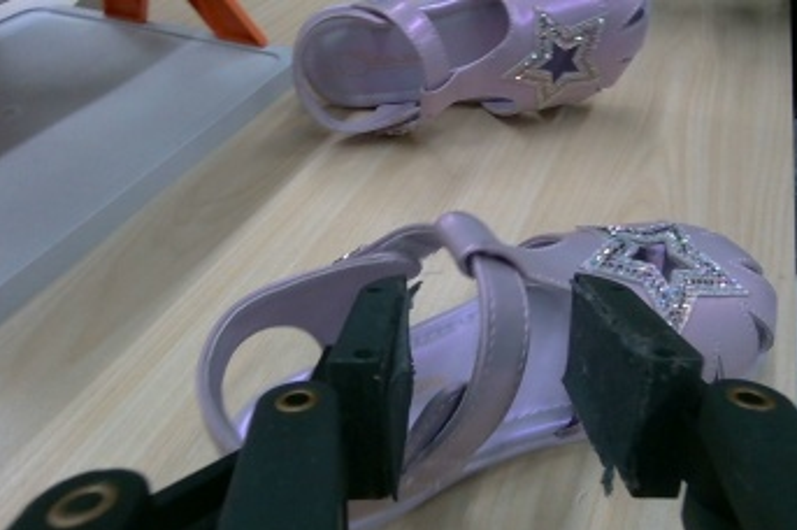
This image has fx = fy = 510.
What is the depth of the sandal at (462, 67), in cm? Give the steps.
Physical size ≈ 16.2 cm
Edges: (296, 67), (626, 67)
Size in pixels = 626 − 296 = 330 px
Depth = focal length × physical size ÷ size in pixels = 510 × 16.2 ÷ 330 = 25.0 cm
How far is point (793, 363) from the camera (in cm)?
17.5
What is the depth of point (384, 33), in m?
0.25
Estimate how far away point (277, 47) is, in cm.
32.1
